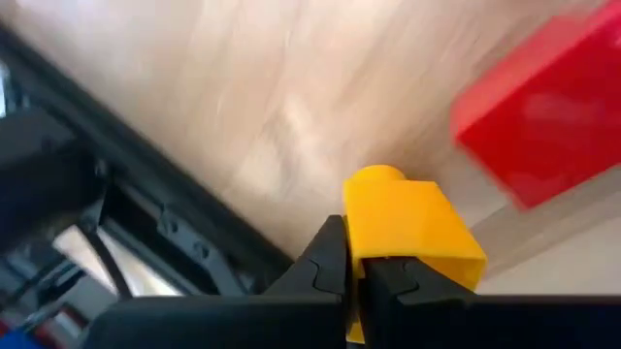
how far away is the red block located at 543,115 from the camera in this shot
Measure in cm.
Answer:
Its depth is about 7.2 cm.
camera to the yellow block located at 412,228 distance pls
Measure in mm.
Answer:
It's about 79 mm away.
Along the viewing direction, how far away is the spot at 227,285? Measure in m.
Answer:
Somewhere near 0.158 m.
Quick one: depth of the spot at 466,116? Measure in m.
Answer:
Estimated at 0.086 m.
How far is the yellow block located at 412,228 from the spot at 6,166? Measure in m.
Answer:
They're about 0.157 m apart.
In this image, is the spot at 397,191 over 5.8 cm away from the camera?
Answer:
Yes
